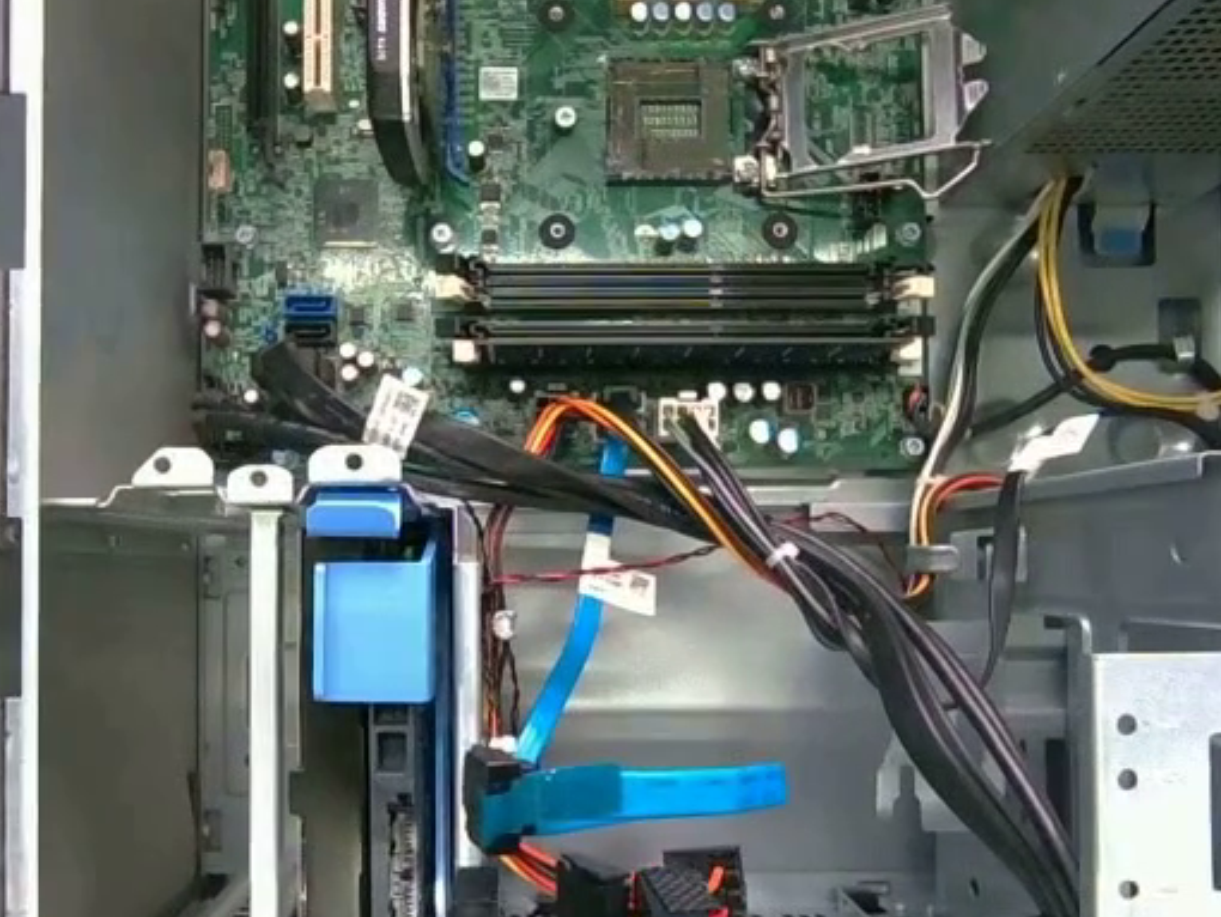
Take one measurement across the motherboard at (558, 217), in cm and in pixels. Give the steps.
Real size: about 24.3 cm
Opposite edges: (204, 217), (927, 217)
Size in the image = 927 - 204 = 723 px
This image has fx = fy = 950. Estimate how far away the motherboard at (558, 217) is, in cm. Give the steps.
Depth = focal length * real size / size in the image = 950 * 24.3 / 723 = 31.9 cm
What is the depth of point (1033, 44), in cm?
26.5
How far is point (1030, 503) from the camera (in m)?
0.25
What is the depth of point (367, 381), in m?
0.32
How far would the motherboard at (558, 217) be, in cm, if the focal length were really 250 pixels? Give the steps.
Depth = focal length * real size / size in the image = 250 * 24.3 / 723 = 8.4 cm
